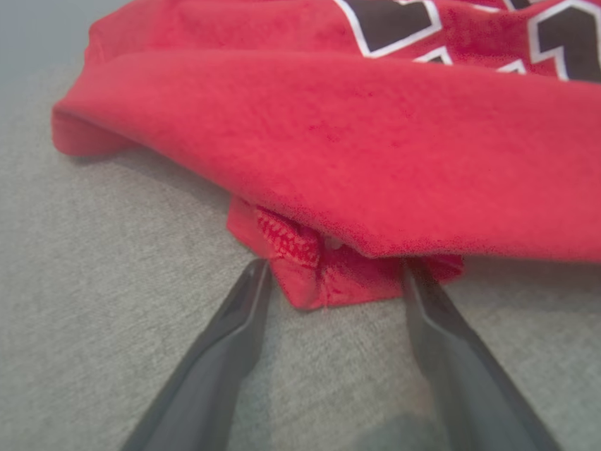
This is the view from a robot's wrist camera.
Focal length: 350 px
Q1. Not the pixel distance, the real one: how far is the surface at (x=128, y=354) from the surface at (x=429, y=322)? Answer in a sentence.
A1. In the real scene, the surface at (x=128, y=354) and the surface at (x=429, y=322) are separated by 8.3 cm, point to point.

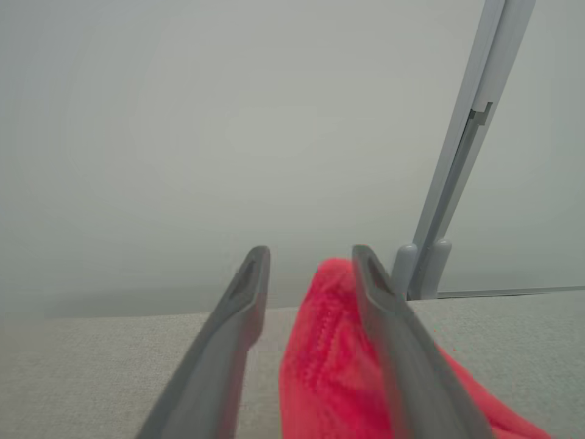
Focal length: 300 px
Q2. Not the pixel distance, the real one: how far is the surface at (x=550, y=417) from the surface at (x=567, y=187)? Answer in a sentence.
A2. In the real scene, the surface at (x=550, y=417) and the surface at (x=567, y=187) are separated by 43.3 cm, point to point.

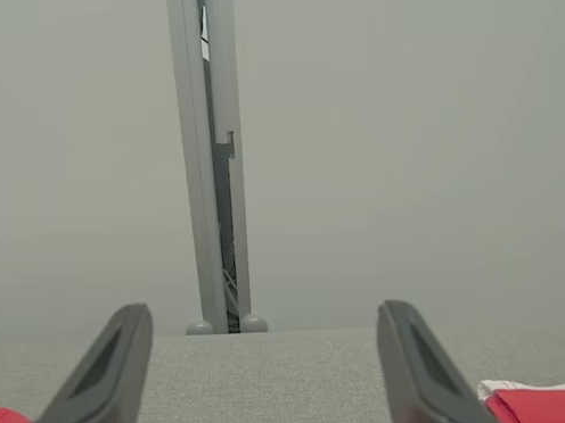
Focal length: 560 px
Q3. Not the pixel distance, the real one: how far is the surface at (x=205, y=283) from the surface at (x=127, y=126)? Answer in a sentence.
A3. In the real scene, the surface at (x=205, y=283) and the surface at (x=127, y=126) are separated by 23.1 cm, point to point.

